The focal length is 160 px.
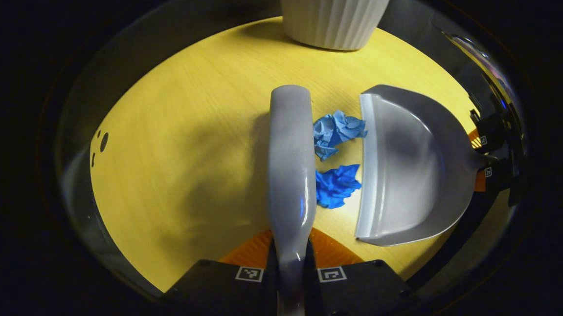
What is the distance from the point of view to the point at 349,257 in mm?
69

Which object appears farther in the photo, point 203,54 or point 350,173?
point 203,54

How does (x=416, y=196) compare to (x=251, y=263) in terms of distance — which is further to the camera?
(x=416, y=196)

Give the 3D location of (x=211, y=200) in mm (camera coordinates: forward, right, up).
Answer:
(151, -76, -52)

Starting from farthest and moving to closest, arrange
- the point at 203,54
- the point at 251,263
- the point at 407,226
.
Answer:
1. the point at 203,54
2. the point at 407,226
3. the point at 251,263

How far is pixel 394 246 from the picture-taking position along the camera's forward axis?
126 millimetres

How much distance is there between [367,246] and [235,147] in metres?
0.198

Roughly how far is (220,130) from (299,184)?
12.7 cm

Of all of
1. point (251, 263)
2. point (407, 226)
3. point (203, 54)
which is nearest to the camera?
point (251, 263)

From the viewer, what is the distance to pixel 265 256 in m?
0.077

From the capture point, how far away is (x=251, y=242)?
0.303 feet

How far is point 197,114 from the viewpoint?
174mm

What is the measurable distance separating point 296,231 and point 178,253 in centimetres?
18.2

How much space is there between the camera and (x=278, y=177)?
8.9 cm

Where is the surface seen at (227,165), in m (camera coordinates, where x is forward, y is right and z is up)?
(0.160, -0.057, -0.009)

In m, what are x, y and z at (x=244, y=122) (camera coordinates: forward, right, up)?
(0.170, -0.042, 0.045)

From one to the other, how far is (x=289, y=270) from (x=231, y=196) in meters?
0.102

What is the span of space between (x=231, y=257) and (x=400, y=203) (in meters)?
0.183

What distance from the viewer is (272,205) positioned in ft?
0.286

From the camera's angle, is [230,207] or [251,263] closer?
[251,263]

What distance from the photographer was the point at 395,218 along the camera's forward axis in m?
0.135

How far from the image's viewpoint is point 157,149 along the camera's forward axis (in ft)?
0.531

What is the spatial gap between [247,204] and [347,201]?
4.01 inches
